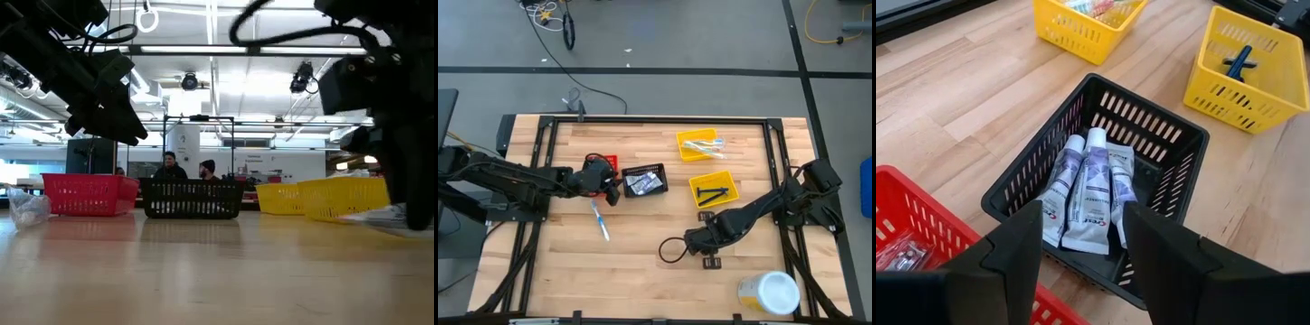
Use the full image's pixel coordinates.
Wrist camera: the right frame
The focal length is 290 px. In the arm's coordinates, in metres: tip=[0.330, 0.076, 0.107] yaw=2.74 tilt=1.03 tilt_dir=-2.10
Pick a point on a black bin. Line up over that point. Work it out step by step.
Black bin: pixel (1129, 135)
Spot straight below the gripper: (1040, 293)
Error right in the image ≈ 0.073 m
Error up in the image ≈ 0.135 m
Image right, in the arm's axes = (cos(yaw), sin(yaw)) = (cos(2.74), sin(2.74)) = (-0.920, 0.391)
Image up, in the arm's axes = (-sin(yaw), cos(yaw)) = (-0.391, -0.920)
Move = error right * image right + error up * image up = 0.073 * (-0.920, 0.391) + 0.135 * (-0.391, -0.920) = (-0.120, -0.096) m
Goal = tip + move = (0.330, 0.076) + (-0.120, -0.096) = (0.210, -0.020) m
Distance to move = sqrt((-0.120)^2 + (-0.096)^2) = 0.154 m
Lined up before the move (within 0.02 m)? 0.154 >= 0.02, so no
